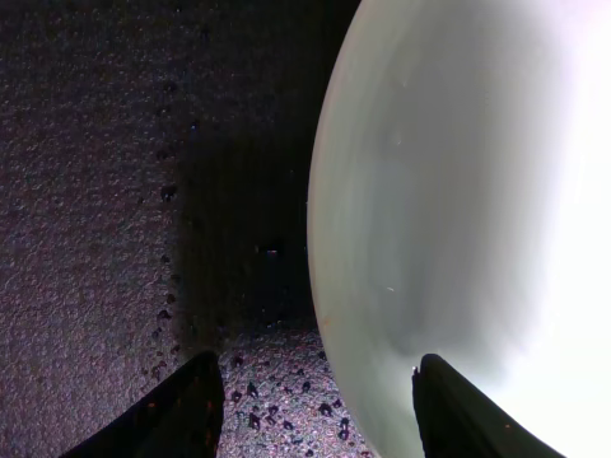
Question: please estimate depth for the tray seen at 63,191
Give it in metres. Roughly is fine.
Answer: Depth: 0.10 metres.

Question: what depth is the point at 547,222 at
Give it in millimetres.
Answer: Depth: 103 millimetres.

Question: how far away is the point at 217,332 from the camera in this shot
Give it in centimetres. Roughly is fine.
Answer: Close to 11 centimetres.

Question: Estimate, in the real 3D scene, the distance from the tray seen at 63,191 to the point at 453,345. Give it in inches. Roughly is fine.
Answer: The distance is about 4 inches.

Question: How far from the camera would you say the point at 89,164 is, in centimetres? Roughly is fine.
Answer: The depth is 10 centimetres.

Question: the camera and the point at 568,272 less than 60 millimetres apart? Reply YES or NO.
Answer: NO

